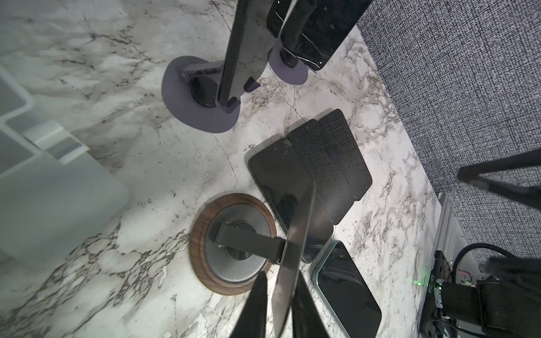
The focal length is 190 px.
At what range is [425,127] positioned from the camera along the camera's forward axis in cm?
54.4

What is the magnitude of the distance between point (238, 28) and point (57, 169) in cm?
15.5

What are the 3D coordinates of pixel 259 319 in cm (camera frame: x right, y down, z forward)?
(-0.7, 4.7, 6.4)

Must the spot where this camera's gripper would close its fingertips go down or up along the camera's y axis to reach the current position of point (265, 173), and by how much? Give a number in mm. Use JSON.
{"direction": "up", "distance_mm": 51}

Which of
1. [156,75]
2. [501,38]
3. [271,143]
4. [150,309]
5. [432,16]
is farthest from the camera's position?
[432,16]

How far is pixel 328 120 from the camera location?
31.7 centimetres

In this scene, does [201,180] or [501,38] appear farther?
[501,38]

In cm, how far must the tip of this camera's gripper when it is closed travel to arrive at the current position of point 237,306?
12.3

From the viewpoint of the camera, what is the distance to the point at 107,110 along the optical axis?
6.36 inches

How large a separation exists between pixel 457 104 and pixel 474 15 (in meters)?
0.174

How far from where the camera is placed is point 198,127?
0.202 m

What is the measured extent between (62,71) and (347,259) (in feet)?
1.164

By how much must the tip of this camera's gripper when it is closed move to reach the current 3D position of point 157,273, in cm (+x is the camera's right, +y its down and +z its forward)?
(-10.1, 2.7, 6.3)

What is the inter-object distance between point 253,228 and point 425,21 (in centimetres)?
59.3

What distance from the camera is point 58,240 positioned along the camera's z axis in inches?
5.05

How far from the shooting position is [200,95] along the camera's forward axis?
20.5 centimetres

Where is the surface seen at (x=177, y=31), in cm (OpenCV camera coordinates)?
(-11.3, -14.9, 21.0)

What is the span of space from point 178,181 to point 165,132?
4.7cm

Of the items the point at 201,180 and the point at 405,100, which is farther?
the point at 405,100

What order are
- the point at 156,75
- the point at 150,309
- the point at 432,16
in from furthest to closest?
the point at 432,16 > the point at 156,75 > the point at 150,309

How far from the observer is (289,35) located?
0.234m

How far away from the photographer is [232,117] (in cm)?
22.7

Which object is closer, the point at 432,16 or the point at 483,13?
the point at 483,13

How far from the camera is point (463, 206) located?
57.9 centimetres

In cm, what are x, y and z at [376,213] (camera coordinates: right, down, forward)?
(18.4, 7.0, 35.5)

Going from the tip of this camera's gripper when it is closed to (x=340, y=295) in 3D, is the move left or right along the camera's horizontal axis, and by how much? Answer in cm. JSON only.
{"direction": "right", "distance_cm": 8.5}

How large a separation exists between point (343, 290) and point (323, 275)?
45 millimetres
